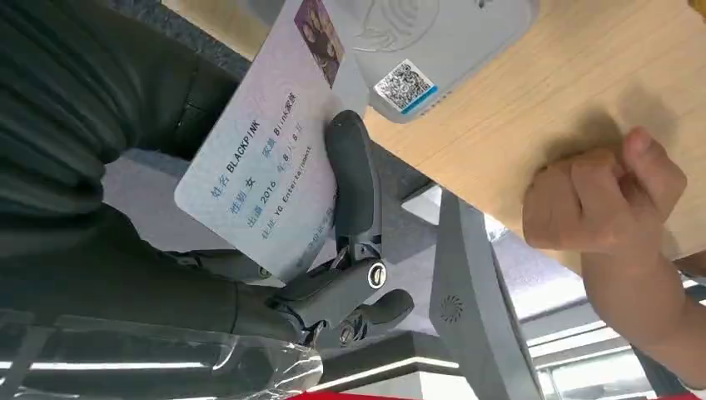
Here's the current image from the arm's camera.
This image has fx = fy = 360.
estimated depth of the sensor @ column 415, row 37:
0.162 m
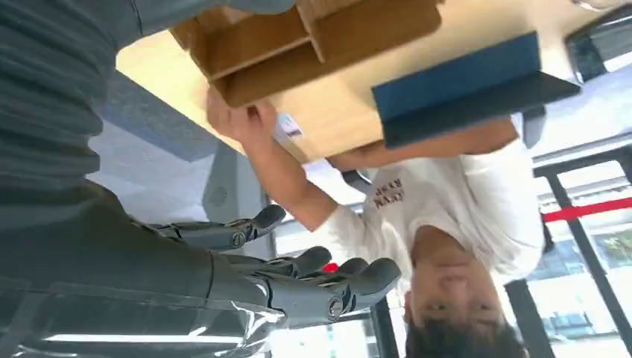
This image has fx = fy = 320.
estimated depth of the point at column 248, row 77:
0.298 m
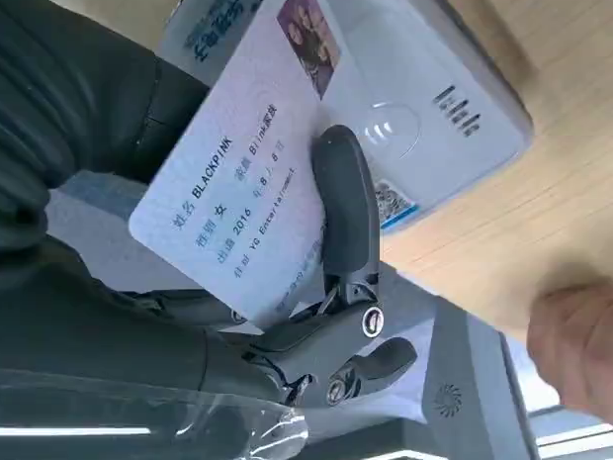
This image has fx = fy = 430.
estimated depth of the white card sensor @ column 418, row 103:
0.150 m
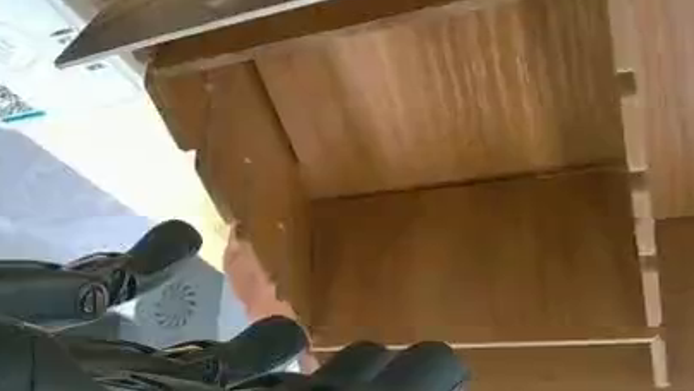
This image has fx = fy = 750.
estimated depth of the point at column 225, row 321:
1.476 m
